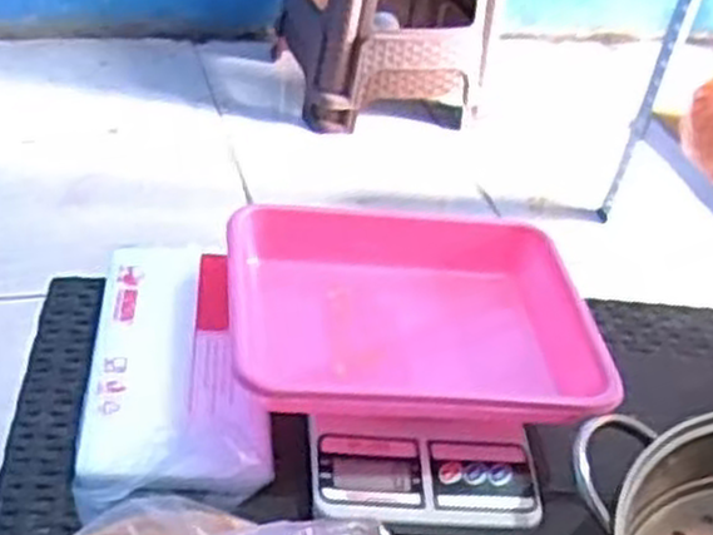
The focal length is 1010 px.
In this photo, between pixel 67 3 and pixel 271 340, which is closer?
pixel 271 340

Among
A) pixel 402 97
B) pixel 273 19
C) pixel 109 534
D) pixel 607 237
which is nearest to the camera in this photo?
pixel 109 534

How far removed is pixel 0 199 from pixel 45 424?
1.007 m

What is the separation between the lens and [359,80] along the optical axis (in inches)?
69.50

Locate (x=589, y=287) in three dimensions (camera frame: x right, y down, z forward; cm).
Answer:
(37.5, 3.2, 164.8)

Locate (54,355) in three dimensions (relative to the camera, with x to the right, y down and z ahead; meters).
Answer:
(-0.191, 0.055, 0.633)

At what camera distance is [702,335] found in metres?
0.747

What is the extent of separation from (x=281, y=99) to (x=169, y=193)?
0.574 m

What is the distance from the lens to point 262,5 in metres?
2.059

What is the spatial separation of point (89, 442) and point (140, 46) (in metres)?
1.599

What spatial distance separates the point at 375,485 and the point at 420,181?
4.018ft

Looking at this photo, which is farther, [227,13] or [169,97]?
[227,13]

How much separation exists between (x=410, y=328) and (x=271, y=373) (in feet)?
0.379

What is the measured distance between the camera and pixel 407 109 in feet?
6.252

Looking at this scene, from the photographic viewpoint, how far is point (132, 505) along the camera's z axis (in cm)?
45.4

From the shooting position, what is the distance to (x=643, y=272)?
5.198 ft

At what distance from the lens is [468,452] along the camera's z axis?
582mm

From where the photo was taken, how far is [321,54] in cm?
177.1

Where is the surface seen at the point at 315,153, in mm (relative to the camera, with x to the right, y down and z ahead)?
(-72, -198, 1749)

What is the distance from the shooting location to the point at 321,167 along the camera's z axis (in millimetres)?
1717

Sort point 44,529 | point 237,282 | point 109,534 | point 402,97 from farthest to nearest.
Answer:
point 402,97 > point 237,282 > point 44,529 > point 109,534

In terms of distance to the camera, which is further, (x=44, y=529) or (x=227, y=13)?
(x=227, y=13)

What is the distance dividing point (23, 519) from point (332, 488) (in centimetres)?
16.7
